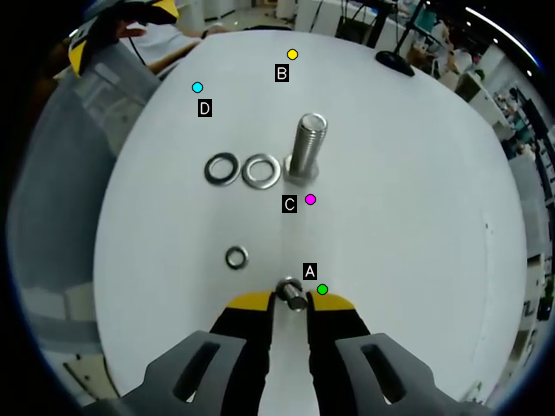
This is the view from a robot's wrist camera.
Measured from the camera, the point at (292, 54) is 0.242 metres away.
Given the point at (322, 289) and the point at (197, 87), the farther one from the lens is the point at (197, 87).
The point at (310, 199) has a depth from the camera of 0.158 metres.
